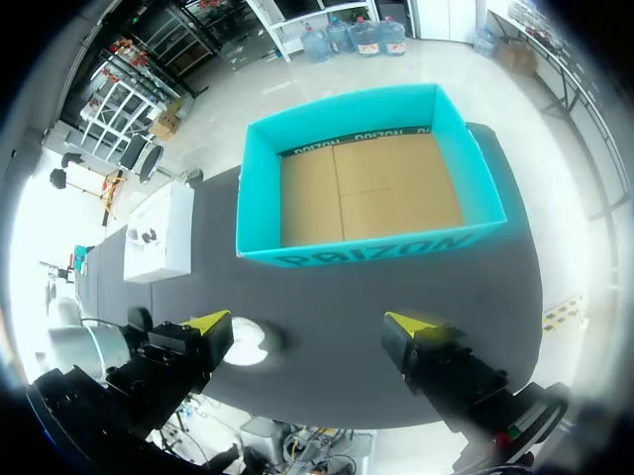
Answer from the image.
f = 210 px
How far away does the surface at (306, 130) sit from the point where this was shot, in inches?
16.4 inches
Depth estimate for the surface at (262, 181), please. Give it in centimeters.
40.9 centimeters
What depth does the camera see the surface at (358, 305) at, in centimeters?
38.4 centimeters
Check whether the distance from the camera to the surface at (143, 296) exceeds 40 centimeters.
yes
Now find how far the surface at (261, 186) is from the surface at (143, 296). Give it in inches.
29.5 inches
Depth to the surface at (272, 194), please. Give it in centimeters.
45.0 centimeters
